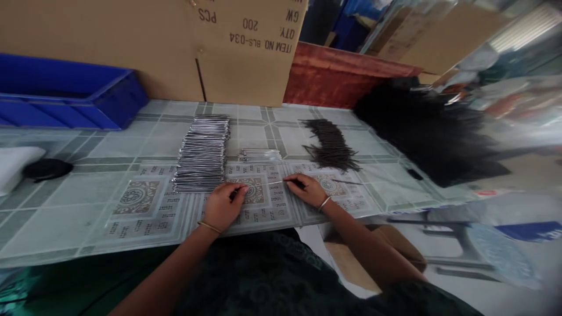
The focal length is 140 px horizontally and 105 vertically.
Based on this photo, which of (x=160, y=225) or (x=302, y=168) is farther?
(x=302, y=168)

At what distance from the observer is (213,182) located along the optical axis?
1.175 ft

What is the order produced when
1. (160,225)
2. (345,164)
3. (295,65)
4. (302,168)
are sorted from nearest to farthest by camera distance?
(160,225), (302,168), (345,164), (295,65)

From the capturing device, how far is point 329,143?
558 mm

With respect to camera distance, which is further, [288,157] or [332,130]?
[332,130]

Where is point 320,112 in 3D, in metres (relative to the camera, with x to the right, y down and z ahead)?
(0.246, -0.344, 0.752)

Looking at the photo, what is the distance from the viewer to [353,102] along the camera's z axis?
0.780 meters

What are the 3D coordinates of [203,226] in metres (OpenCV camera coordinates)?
(-0.125, 0.156, 0.247)

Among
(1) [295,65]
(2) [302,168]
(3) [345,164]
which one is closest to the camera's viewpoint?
(2) [302,168]

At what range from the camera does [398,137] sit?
635 mm

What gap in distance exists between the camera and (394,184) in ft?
1.621

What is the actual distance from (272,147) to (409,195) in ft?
1.714

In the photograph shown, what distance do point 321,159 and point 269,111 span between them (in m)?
0.392

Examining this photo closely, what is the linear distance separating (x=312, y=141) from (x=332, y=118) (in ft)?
0.957

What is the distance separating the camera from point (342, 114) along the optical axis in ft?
2.581

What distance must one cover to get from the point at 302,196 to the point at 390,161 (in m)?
0.509

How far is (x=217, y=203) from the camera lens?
26.8 cm

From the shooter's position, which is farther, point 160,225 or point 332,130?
point 332,130

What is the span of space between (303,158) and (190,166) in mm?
344

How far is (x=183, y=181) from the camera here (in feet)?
1.130

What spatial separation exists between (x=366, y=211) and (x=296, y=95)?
0.698 metres

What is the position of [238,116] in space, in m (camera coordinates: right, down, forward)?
(-0.151, -0.237, 0.575)

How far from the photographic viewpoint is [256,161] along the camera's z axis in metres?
0.441
